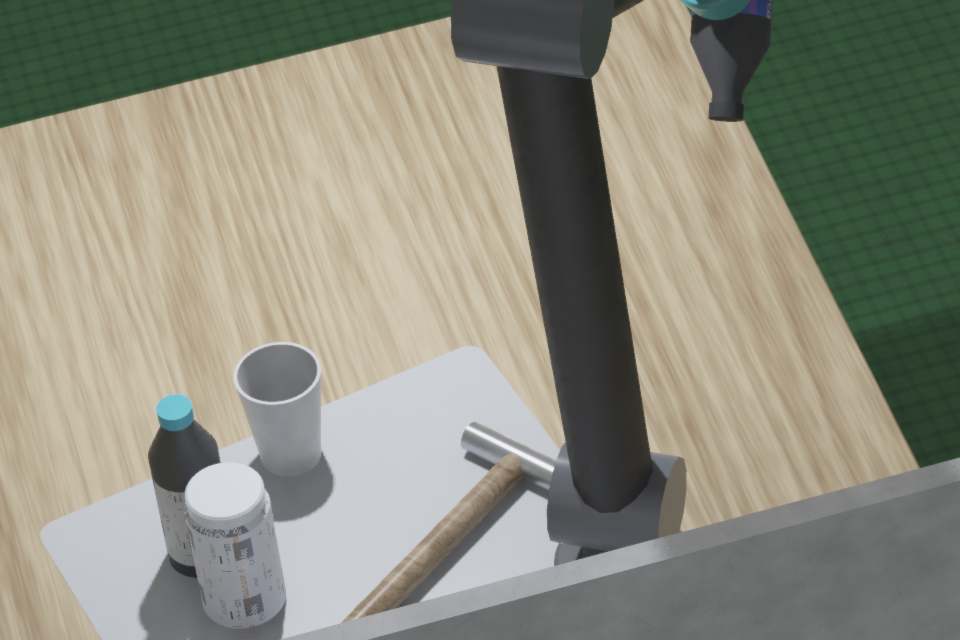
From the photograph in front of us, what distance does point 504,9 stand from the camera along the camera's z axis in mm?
2865

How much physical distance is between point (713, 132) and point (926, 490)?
3.746 feet

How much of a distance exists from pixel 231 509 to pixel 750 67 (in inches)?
23.02

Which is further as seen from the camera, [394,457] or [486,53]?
[394,457]

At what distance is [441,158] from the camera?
384.8 cm

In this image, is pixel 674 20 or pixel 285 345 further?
pixel 674 20

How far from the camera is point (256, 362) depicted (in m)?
3.544

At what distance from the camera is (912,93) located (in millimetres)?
5165

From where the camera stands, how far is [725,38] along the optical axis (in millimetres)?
3464

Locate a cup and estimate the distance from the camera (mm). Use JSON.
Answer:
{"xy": [282, 405], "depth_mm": 3491}

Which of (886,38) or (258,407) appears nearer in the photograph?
(258,407)

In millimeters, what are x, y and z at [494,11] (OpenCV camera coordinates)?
(10, -217, 2868)

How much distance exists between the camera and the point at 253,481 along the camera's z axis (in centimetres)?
337.5

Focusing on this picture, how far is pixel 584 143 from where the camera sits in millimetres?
2983

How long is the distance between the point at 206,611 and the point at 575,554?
316 mm

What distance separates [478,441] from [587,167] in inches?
23.26

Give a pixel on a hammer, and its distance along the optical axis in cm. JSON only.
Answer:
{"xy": [462, 515], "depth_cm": 348.4}

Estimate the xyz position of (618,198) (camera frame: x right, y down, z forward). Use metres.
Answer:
(0.128, -0.113, 3.788)

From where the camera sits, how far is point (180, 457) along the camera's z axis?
3.399 m
